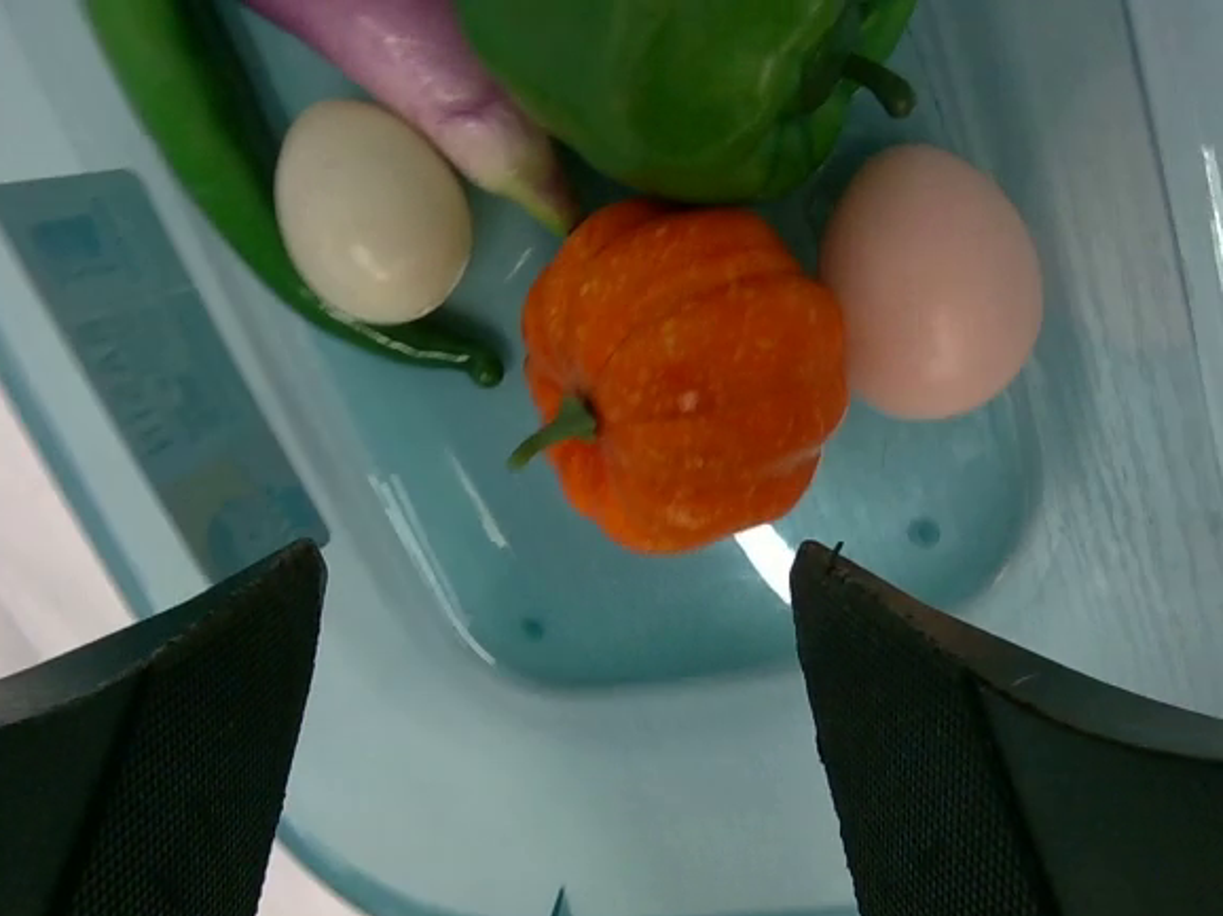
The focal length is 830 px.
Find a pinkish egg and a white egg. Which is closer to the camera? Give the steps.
Pinkish egg: at (927, 273), depth ≈ 17.9 cm
White egg: at (371, 208), depth ≈ 21.3 cm
Depths: 17.9 < 21.3
Closer: pinkish egg
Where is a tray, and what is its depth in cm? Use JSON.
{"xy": [502, 849], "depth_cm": 33.3}
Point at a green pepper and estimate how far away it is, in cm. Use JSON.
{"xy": [676, 85], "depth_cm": 15.8}
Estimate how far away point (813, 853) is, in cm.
28.8
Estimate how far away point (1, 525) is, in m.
0.375
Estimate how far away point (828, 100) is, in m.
0.173
